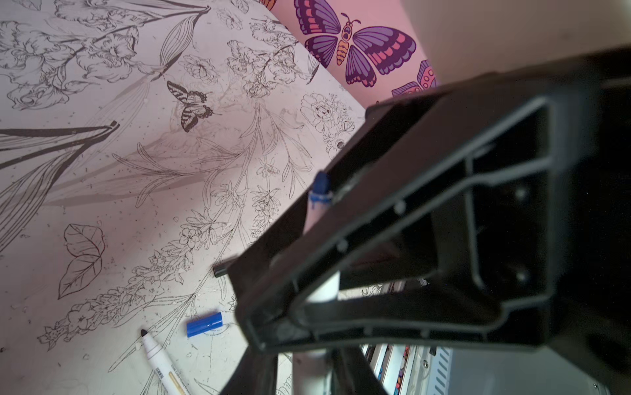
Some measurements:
Measuring sideways from the blue cap seen at <211, 323>, which edge of the frame, right or left, could a ruler reach only in the longest distance? right
To get rid of the blue cap seen at <211, 323> with a single half-width crop, which side should I cut away, right or left? left
